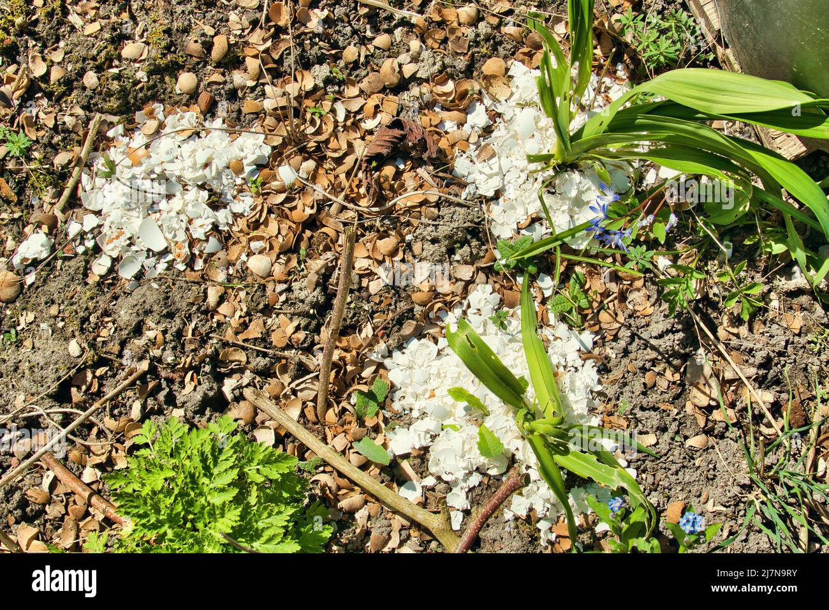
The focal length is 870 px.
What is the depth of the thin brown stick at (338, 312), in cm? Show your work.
Opposite edges: (354, 226), (318, 419)
Real size ≈ 14.5 cm
Size in the image = √((354 − 318)² + (419 − 226)²) = 196 px
Distance = focal length × real size / size in the image = 870 × 14.5 / 196 = 64.4 cm
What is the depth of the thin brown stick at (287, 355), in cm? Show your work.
Opposite edges: (210, 333), (317, 368)
Real size ≈ 8.7 cm
Size in the image = √((317 − 210)² + (368 − 333)²) = 113 px
Distance = focal length × real size / size in the image = 870 × 8.7 / 113 = 67.0 cm
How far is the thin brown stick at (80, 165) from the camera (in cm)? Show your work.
Opposite edges: (101, 114), (56, 216)
Real size ≈ 8.9 cm
Size in the image = √((101 − 56)² + (216 − 114)²) = 111 px
Distance = focal length × real size / size in the image = 870 × 8.9 / 111 = 69.8 cm
